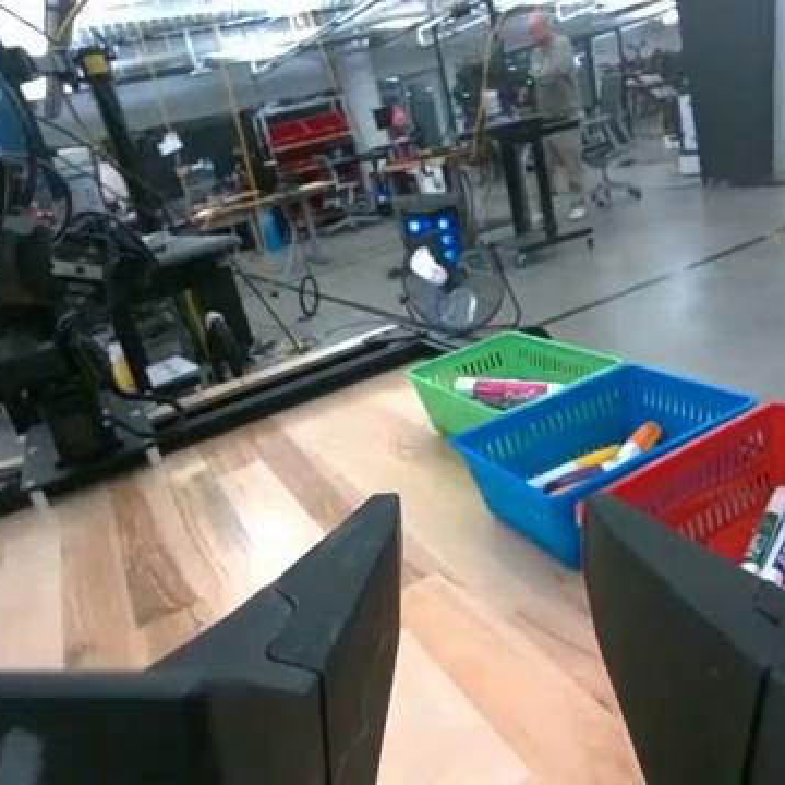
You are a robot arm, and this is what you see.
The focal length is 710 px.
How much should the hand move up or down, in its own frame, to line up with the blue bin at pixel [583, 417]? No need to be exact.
down 5 inches
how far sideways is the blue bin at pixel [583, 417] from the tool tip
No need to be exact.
right 4 inches
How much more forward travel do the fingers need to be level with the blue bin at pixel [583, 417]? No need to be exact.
14 inches
